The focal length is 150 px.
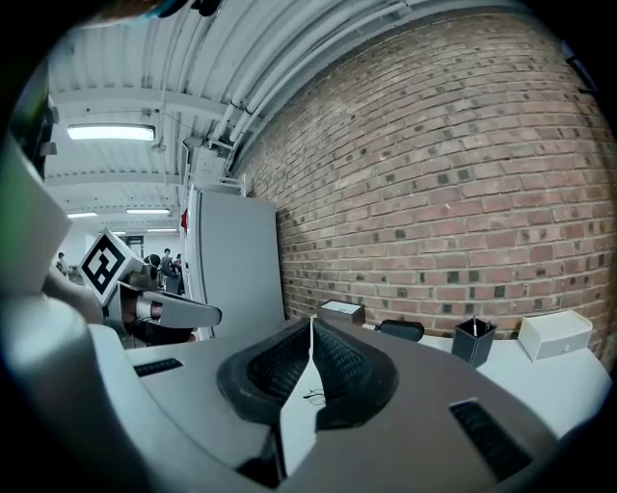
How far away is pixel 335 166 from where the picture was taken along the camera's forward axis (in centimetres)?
71.0

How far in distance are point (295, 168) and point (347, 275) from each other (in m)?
0.79

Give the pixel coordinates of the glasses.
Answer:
(314, 395)

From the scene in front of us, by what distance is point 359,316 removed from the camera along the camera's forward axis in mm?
586

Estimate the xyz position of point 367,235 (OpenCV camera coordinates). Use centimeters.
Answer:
(25.2, -5.4, 61.7)

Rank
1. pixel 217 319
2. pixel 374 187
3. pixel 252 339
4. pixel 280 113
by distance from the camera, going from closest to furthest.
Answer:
pixel 252 339 < pixel 217 319 < pixel 374 187 < pixel 280 113

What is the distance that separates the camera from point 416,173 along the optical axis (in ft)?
1.48

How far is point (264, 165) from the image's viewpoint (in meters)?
1.25

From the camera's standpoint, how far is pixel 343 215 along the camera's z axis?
699 mm

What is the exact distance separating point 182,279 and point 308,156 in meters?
1.32

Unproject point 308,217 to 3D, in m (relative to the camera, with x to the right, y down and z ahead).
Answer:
(-0.011, -0.184, 0.867)

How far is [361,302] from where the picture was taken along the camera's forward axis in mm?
647

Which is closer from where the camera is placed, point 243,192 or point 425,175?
point 425,175

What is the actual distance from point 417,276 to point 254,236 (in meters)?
0.88

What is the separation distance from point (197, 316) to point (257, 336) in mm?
120

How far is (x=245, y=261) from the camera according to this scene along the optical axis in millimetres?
824

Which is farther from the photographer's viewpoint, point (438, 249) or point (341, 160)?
point (341, 160)

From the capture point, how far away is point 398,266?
0.53 m
